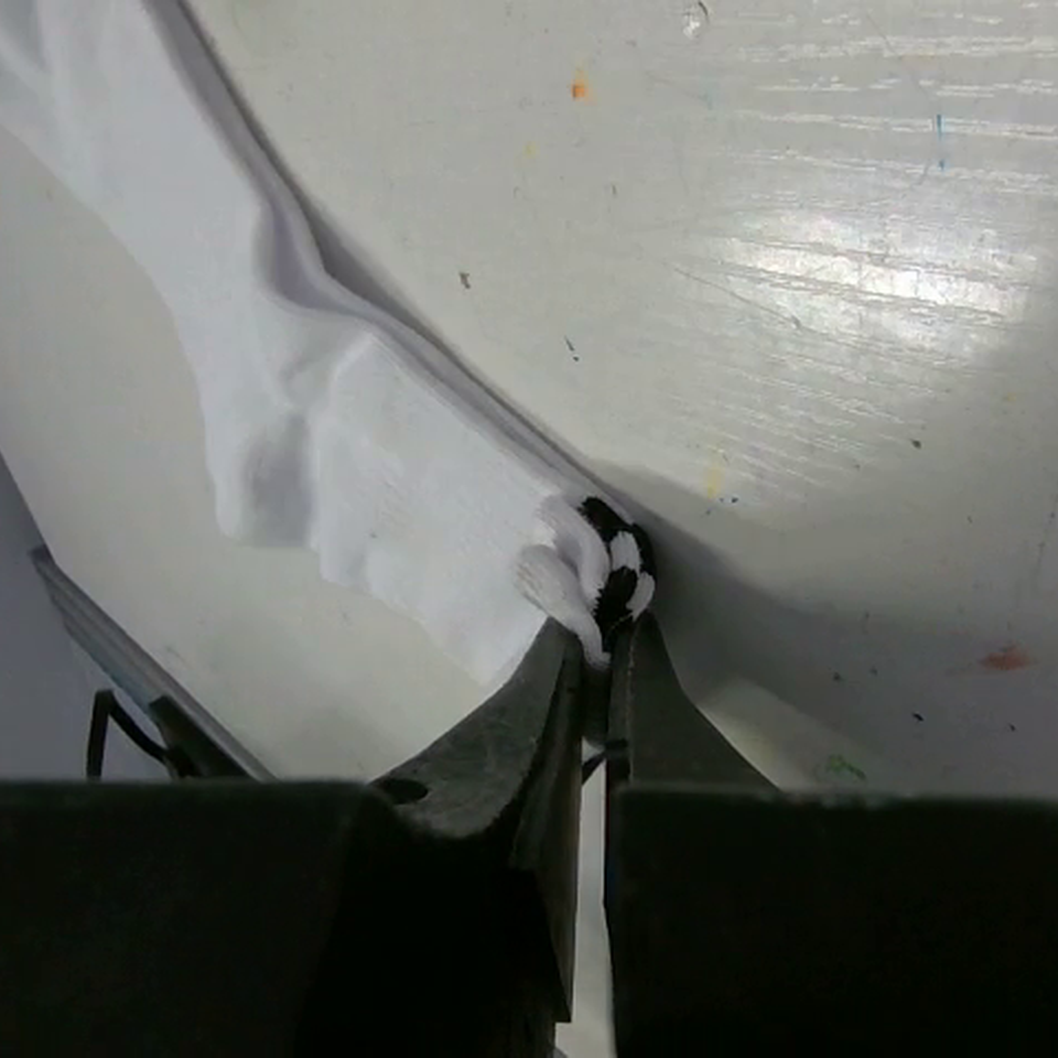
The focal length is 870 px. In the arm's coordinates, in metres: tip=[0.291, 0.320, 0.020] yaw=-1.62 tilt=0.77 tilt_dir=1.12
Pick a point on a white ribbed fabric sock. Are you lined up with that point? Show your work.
White ribbed fabric sock: pixel (358, 446)
Where the gripper would land if it went straight down: (643, 604)
Offset right in the picture ≈ -0.075 m
Offset up in the picture ≈ 0.008 m
Picture right, in the arm's axes = (cos(yaw), sin(yaw)) = (cos(-1.62), sin(-1.62)) = (-0.049, -0.999)
Picture up, in the arm's axes = (-sin(yaw), cos(yaw)) = (0.999, -0.049)
Move = offset right · picture right + offset up · picture up = -0.075 · (-0.049, -0.999) + 0.008 · (0.999, -0.049) = (0.012, 0.075) m
Target = tip + move = (0.291, 0.320) + (0.012, 0.075) = (0.303, 0.395) m
Distance to move = √(0.012² + 0.075²) = 0.076 m
Lined up (within 0.02 m)? 0.076 ≥ 0.02, so no
